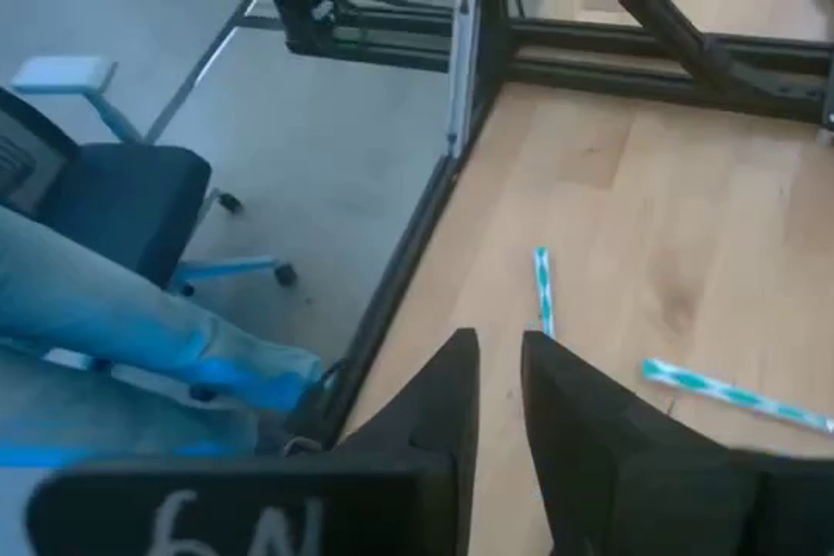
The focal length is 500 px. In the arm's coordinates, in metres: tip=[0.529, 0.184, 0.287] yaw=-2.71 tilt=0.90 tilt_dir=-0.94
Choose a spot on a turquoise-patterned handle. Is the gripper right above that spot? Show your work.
Turquoise-patterned handle: pixel (661, 371)
Where the gripper would land: (570, 499)
Offset right in the image ≈ 0.077 m
Offset up in the image ≈ 0.086 m
Image right, in the arm's axes = (cos(yaw), sin(yaw)) = (cos(-2.71), sin(-2.71)) = (-0.908, -0.418)
Image up, in the arm's axes = (-sin(yaw), cos(yaw)) = (0.418, -0.908)
Move = offset right × image right + offset up × image up = 0.077 × (-0.908, -0.418) + 0.086 × (0.418, -0.908) = (-0.034, -0.110) m
Goal = tip + move = (0.529, 0.184) + (-0.034, -0.110) = (0.495, 0.074) m
Length of the move = √((-0.034)² + (-0.110)²) = 0.115 m
Lined up (within 0.02 m)? 0.115 ≥ 0.02, so no
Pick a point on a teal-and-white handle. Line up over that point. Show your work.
Teal-and-white handle: pixel (541, 255)
Where the gripper would land: (570, 499)
Offset right in the image ≈ -0.003 m
Offset up in the image ≈ 0.194 m
Image right, in the arm's axes = (cos(yaw), sin(yaw)) = (cos(-2.71), sin(-2.71)) = (-0.908, -0.418)
Image up, in the arm's axes = (-sin(yaw), cos(yaw)) = (0.418, -0.908)
Move = offset right × image right + offset up × image up = -0.003 × (-0.908, -0.418) + 0.194 × (0.418, -0.908) = (0.084, -0.175) m
Goal = tip + move = (0.529, 0.184) + (0.084, -0.175) = (0.613, 0.009) m
Length of the move = √(0.084² + (-0.175)²) = 0.194 m
Lined up before moving (within 0.02 m)? 0.194 ≥ 0.02, so no
